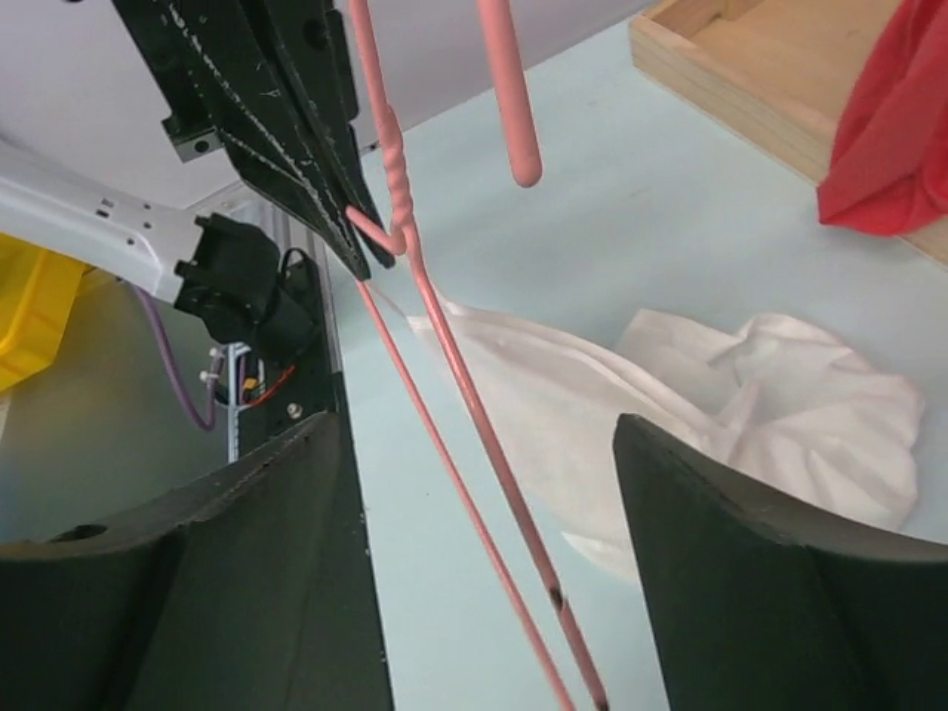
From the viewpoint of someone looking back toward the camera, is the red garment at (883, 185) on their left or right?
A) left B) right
A
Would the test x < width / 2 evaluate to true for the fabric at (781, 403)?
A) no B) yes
A
